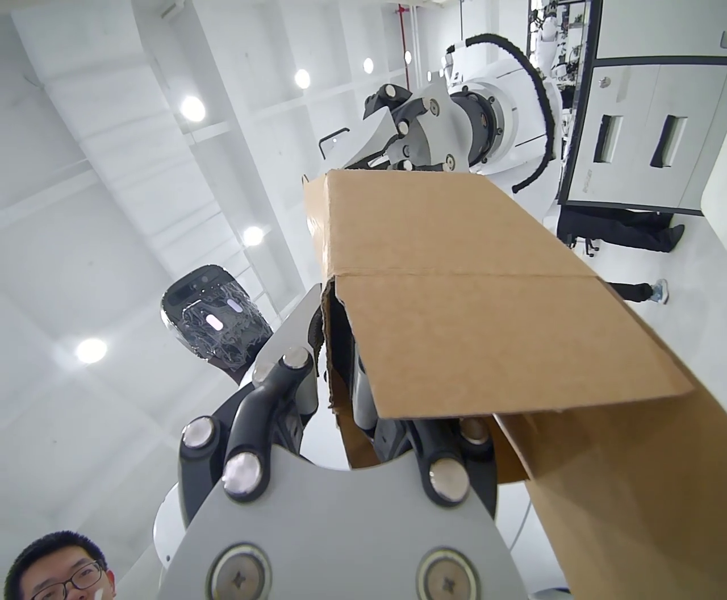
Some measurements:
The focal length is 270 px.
Along the camera's viewing axis, the carton at (454, 226) is 0.4 feet out.
Along the camera's viewing axis, the spot at (269, 30) is 12.5 feet out.
Along the camera's viewing axis, the spot at (198, 141) is 10.8 feet out.
Along the camera's viewing axis, the spot at (341, 111) is 15.6 feet out.
